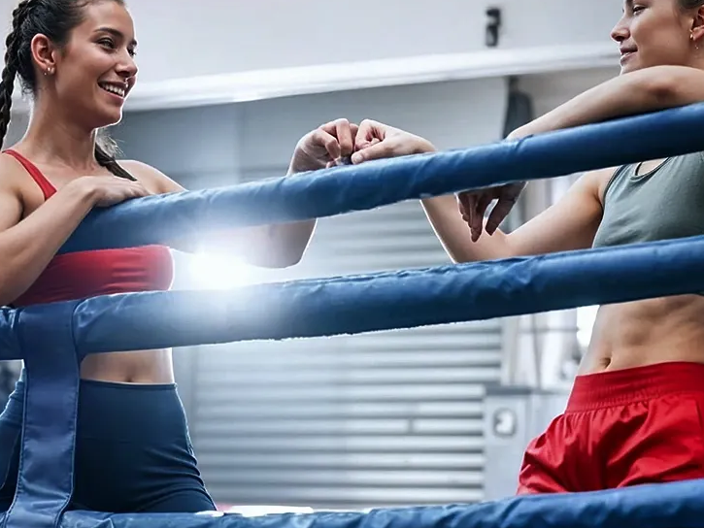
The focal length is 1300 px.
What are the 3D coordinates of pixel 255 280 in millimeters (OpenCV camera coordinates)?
(-475, 79, 6457)

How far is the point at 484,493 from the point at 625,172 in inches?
177

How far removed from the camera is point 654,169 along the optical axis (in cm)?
163

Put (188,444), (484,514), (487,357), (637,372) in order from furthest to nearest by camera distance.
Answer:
(487,357), (188,444), (637,372), (484,514)

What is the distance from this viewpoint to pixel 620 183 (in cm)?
170

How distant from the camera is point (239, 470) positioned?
692 centimetres

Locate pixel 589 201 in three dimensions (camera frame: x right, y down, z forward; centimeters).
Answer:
(34, -9, 182)

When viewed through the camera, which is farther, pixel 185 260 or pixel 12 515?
pixel 185 260

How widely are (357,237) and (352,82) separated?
3.24ft

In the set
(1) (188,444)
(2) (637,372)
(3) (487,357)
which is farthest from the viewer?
(3) (487,357)

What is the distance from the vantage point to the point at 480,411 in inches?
250

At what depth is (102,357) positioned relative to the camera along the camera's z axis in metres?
1.73

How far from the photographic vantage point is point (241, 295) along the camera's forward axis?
4.81ft

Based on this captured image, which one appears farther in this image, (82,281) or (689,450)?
(82,281)

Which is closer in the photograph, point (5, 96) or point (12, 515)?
point (12, 515)

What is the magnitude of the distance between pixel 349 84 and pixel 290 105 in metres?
0.88

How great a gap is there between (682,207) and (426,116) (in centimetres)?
497

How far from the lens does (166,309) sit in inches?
58.3

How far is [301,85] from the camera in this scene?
20.1ft

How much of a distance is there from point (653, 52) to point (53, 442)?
0.89 metres

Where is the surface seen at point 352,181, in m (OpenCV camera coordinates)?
(0.00, -0.09, 1.44)

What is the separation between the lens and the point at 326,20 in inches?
238

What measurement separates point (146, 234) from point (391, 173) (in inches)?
12.6
